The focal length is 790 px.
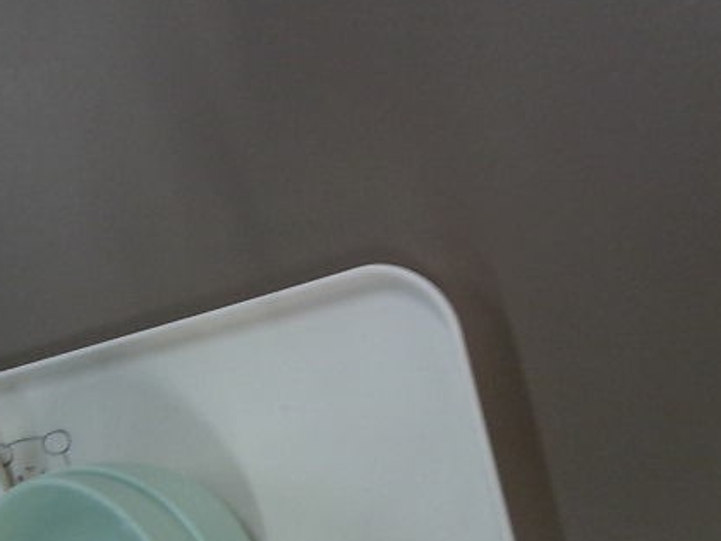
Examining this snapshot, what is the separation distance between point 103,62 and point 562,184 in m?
0.22

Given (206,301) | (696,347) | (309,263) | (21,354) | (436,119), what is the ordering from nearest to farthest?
(696,347) → (436,119) → (309,263) → (206,301) → (21,354)

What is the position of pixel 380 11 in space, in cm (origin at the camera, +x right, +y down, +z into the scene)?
(0.8, -10.1, 31.2)

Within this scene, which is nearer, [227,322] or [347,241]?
[347,241]

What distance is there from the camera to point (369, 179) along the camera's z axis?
1.043ft

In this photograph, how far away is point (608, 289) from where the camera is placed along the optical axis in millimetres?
282

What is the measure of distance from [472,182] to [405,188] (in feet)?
0.09

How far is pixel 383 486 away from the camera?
1.053 ft

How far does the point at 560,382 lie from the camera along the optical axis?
291 millimetres

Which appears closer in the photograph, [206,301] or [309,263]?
[309,263]

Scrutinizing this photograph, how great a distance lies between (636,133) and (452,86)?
70 mm

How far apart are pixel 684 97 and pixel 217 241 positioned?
0.645 ft

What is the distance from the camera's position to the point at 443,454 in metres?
0.31

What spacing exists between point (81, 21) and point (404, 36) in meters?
0.16

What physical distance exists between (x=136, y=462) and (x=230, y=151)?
15.4cm

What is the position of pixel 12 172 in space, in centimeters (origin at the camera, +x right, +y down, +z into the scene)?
(-17.0, -4.8, 39.7)

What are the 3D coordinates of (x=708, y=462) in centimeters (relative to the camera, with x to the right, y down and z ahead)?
(12.2, 6.8, 27.2)

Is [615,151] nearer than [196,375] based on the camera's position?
Yes

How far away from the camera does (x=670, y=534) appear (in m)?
0.28

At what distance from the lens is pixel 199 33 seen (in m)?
0.35

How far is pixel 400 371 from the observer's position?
1.030ft

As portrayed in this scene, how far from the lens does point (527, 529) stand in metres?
0.30

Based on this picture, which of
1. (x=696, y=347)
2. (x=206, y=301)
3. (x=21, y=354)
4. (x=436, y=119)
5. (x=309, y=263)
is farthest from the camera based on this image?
(x=21, y=354)
